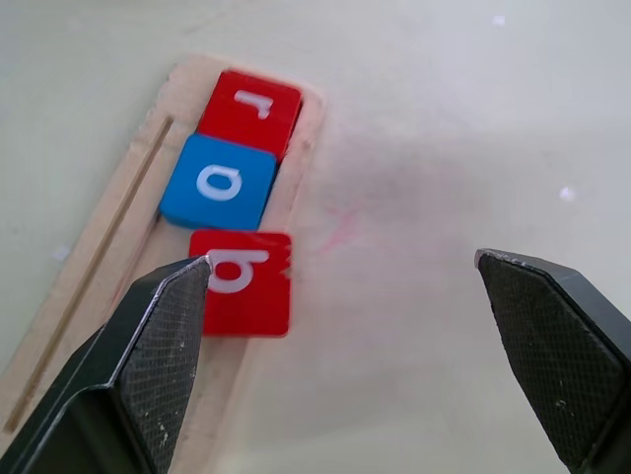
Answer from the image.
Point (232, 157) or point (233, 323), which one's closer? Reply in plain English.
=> Point (233, 323), by the look of it.
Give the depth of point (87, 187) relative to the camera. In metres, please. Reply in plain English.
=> The camera is 0.133 m from point (87, 187).
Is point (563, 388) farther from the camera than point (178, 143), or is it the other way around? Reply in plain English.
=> I think point (178, 143).
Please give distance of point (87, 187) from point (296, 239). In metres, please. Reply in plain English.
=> Straight line: 0.074 m.
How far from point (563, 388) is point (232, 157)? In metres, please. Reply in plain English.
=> About 0.110 m.
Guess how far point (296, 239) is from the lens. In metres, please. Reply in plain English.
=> About 0.133 m from the camera.
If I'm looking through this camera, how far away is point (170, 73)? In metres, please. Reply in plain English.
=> 0.150 m, roughly.
